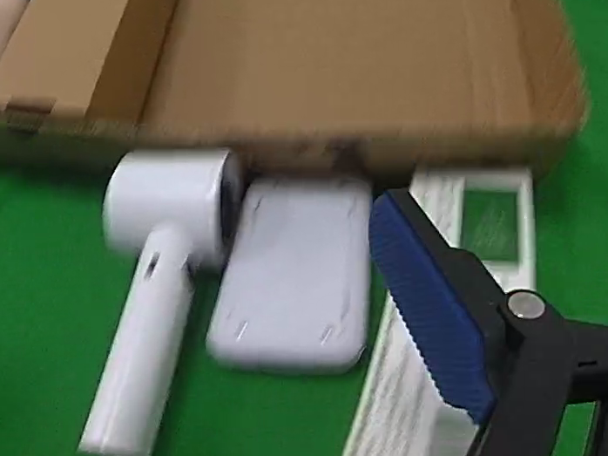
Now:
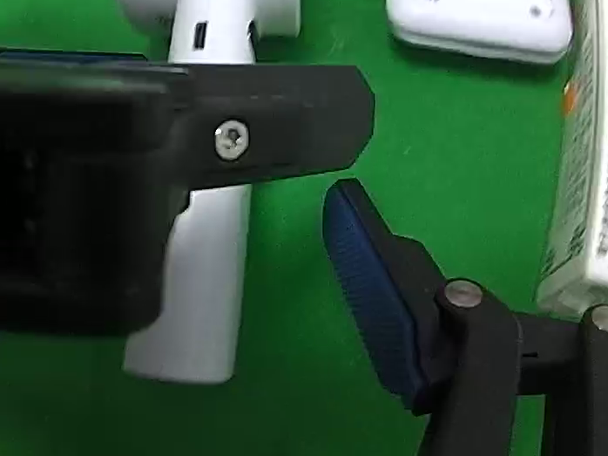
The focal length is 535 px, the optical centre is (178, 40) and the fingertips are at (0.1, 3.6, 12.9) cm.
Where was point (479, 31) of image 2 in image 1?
[272, 356]
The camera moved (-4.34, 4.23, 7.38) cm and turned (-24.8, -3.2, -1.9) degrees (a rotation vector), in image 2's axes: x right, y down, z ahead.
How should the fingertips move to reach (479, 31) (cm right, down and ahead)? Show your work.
In image 1: (272, 356)
Lens distortion: too large to triangulate
Estimated depth ≈ 15.6 cm
Right of the camera ≈ 9.9 cm
Down from the camera ≈ -0.3 cm
From the fingertips = (right, down, depth) - fingertips = (9.9, -0.3, 15.6) - (0.1, 3.6, 12.9) = (9.8, -3.9, 2.7) cm
Would closing now pinch that exact spot? no
